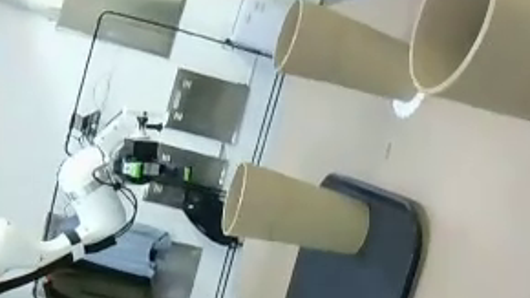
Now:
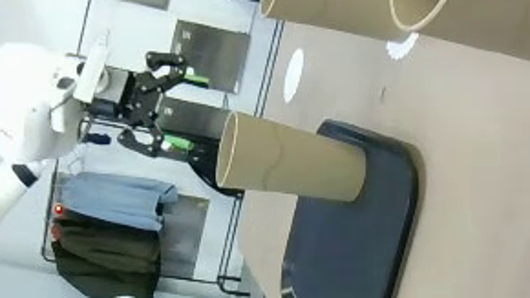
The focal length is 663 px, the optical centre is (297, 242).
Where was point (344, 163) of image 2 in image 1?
[348, 216]
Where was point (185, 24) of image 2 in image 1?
[186, 73]
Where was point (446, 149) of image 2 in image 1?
[451, 206]
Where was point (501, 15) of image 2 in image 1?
[516, 81]
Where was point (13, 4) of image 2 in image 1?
[17, 43]
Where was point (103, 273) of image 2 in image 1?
out of view
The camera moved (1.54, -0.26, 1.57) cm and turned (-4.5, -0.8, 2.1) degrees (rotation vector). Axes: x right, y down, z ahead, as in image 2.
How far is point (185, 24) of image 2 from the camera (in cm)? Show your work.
In image 1: (186, 73)
Lens distortion: too large to triangulate
Depth ≈ 426.4 cm
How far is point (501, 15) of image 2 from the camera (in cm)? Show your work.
In image 1: (516, 81)
Lens distortion: too large to triangulate
Depth ≈ 29.0 cm
